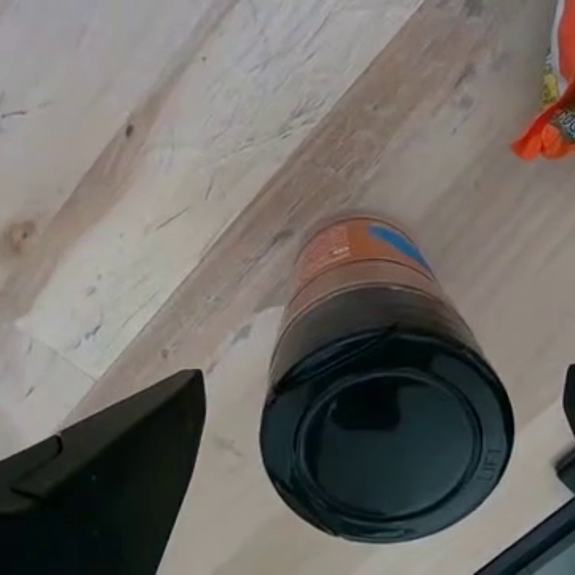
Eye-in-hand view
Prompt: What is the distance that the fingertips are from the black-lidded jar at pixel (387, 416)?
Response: 0.024 metres

